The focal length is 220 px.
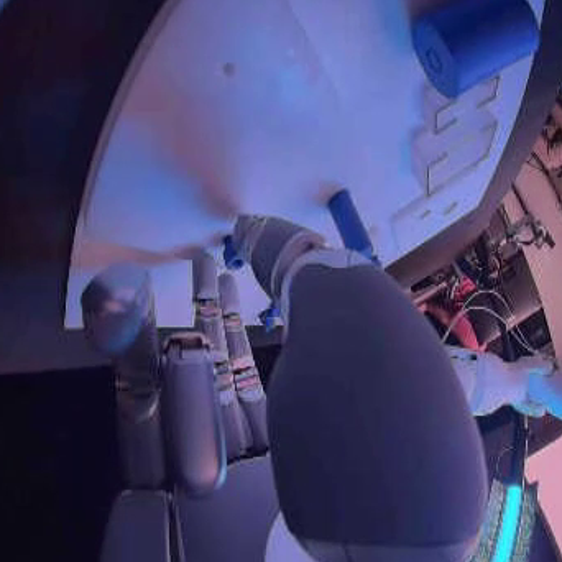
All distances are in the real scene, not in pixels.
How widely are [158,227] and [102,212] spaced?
29 millimetres

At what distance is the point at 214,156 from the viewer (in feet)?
0.297

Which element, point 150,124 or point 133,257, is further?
point 133,257

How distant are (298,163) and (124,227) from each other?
0.092 meters

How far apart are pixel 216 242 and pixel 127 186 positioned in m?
0.061

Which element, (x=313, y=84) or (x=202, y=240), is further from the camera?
(x=202, y=240)

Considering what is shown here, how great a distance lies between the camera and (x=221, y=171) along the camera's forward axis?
0.098 m

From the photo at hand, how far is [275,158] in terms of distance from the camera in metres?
0.107

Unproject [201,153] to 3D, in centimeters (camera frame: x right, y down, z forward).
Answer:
(-3.3, -4.4, 8.6)

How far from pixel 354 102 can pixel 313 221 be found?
0.075 m

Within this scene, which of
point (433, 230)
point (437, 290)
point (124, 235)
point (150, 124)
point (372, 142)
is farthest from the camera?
point (437, 290)

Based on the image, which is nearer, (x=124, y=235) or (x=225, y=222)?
(x=124, y=235)

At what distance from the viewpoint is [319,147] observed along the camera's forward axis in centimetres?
11.2

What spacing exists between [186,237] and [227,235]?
0.025 meters

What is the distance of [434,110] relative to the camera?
0.102 metres

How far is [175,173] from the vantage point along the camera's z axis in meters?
0.086

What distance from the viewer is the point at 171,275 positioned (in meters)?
0.146

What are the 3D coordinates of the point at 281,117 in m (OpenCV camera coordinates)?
(0.000, -0.059, 0.091)

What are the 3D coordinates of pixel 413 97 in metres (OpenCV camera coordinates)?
(0.074, -0.088, 0.101)

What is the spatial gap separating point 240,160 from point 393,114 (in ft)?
0.296

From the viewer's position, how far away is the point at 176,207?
10.0 cm

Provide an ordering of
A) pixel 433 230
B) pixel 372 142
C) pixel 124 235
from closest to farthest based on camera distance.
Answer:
pixel 124 235 < pixel 372 142 < pixel 433 230

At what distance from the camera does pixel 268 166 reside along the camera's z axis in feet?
0.357
